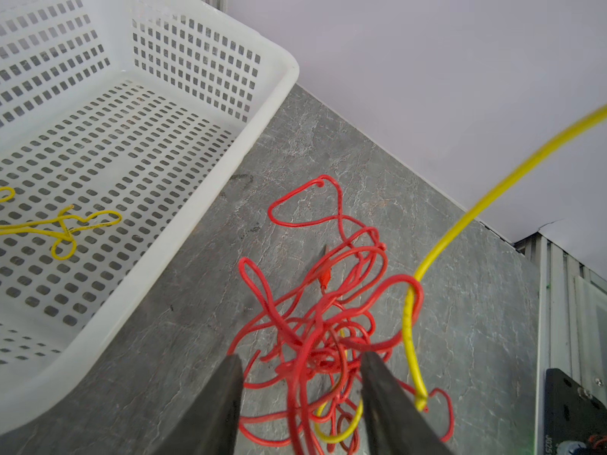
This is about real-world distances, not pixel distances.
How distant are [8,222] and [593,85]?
2.068ft

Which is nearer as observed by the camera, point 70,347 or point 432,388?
point 70,347

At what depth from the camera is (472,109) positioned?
1.279 feet

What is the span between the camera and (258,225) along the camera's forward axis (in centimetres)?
29.0

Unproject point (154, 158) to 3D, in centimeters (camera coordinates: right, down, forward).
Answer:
(-17.1, -7.4, 28.7)

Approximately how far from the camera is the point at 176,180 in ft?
0.910

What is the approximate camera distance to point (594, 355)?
13.60 inches

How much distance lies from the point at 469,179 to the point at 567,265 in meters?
0.197

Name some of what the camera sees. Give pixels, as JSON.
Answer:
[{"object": "yellow cable", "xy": [480, 205]}]

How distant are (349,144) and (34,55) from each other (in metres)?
0.380

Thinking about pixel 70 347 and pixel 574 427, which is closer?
pixel 70 347

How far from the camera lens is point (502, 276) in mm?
367

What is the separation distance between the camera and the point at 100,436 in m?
0.174

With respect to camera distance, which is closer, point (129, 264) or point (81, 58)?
point (129, 264)

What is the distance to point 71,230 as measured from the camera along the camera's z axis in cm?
21.8

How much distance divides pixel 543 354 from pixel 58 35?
65.0 centimetres

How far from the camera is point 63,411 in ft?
0.569

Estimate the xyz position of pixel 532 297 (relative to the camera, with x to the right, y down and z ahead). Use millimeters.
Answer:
(319, 91, 365)
